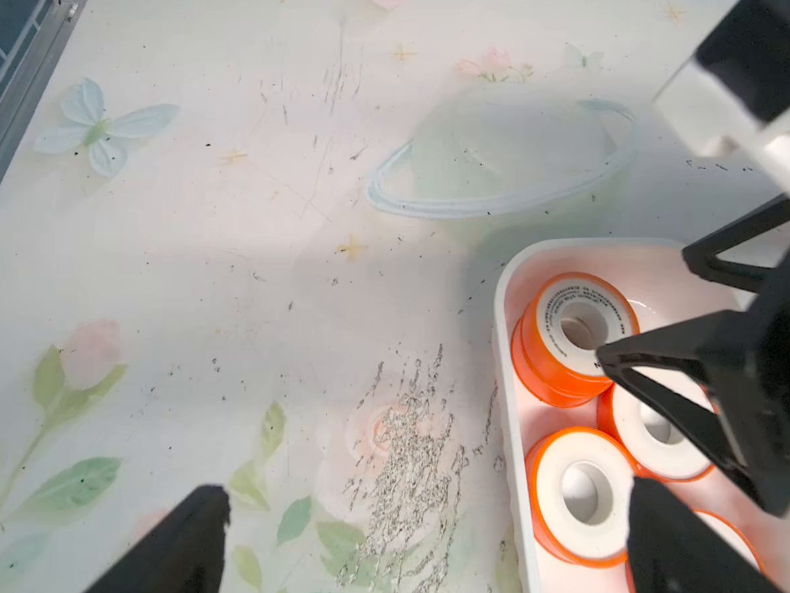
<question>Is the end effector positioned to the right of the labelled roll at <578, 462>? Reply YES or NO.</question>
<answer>NO</answer>
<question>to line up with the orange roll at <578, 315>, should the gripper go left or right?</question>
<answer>Right</answer>
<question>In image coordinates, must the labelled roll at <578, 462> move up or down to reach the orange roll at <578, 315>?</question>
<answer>Up</answer>
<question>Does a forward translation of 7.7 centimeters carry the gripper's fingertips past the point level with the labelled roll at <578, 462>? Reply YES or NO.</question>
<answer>NO</answer>
